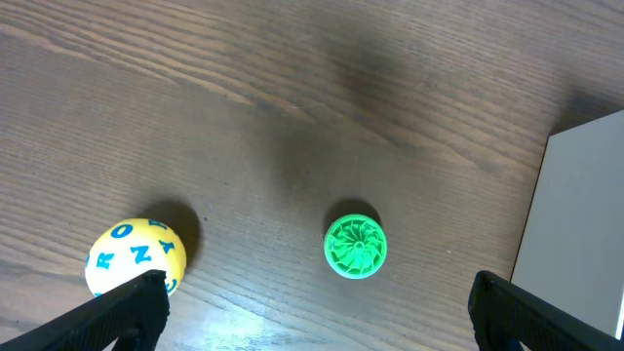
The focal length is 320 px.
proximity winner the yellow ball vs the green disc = the yellow ball
